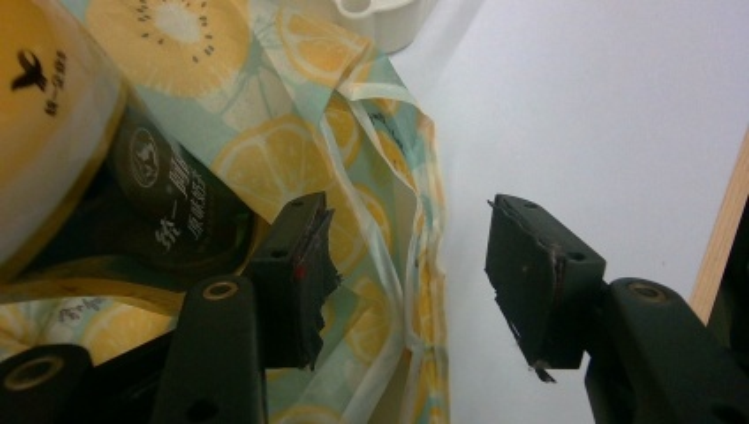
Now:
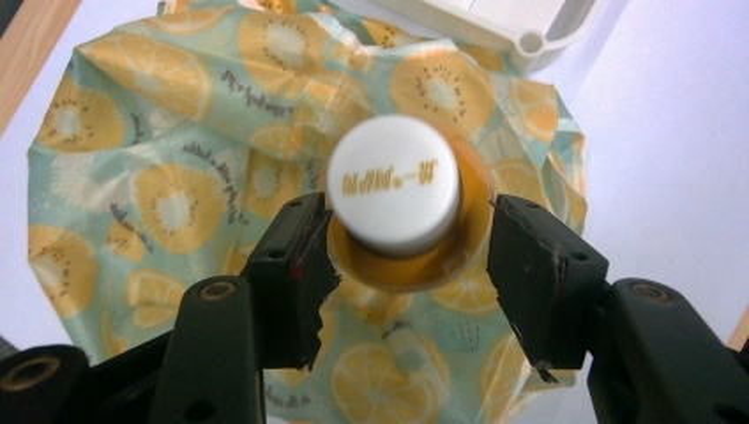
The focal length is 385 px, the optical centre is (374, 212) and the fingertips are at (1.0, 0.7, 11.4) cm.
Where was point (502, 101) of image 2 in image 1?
[261, 29]
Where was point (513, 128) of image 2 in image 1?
[274, 65]
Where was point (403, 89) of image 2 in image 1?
[110, 8]
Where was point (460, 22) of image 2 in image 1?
out of view
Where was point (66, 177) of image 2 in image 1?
out of view
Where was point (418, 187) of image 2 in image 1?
out of view
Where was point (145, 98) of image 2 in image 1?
out of view
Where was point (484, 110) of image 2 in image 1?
[240, 45]
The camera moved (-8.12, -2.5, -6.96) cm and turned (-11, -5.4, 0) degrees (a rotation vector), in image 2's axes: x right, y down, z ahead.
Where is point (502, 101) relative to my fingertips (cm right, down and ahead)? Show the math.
In image 1: (261, 29)
Lens distortion: small
Corrected for the turn = (261, 29) rotated by (11, 5.4, 0) degrees = (289, -66)
Shift in x = 289 - 502 = -213 px
Pixels from centre = 289 - 374 = -85 px
Depth = (focal length · move right - pixels from centre · move ahead) / shift = (385 · (-8.12) - (-85) · (-6.96)) / (-213) = (-3126.2 - 591.6) / (-213) = -3717.8 / (-213) = 17.5 cm
Right of the camera = (x - centre x) · depth / focal length = (502 - 374) · 17.5 / 385 = 5.8 cm
Down from the camera = (y - centre y) · depth / focal length = (101 - 212) · 17.5 / 385 = -5.0 cm
Offset = (right, down, depth) - fingertips = (5.8, -5.0, 17.5) - (1.0, 0.7, 11.4) = (4.8, -5.7, 6.1) cm
Would the fingertips close on that exact spot? no
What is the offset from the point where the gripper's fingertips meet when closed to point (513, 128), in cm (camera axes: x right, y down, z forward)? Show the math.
In image 1: (274, 65)
Lens distortion: small
Corrected for the turn = (274, 65) rotated by (11, 5.4, 0) degrees = (304, -23)
Shift in x = 304 - 513 = -209 px
Pixels from centre = 304 - 374 = -70 px
Depth = (focal length · move right - pixels from centre · move ahead) / shift = (385 · (-8.12) - (-70) · (-6.96)) / (-209) = (-3126.2 - 487.2) / (-209) = -3613.4 / (-209) = 17.3 cm
Right of the camera = (x - centre x) · depth / focal length = (513 - 374) · 17.3 / 385 = 6.2 cm
Down from the camera = (y - centre y) · depth / focal length = (128 - 212) · 17.3 / 385 = -3.8 cm
Offset = (right, down, depth) - fingertips = (6.2, -3.8, 17.3) - (1.0, 0.7, 11.4) = (5.2, -4.5, 5.9) cm
Would the fingertips close on that exact spot? no
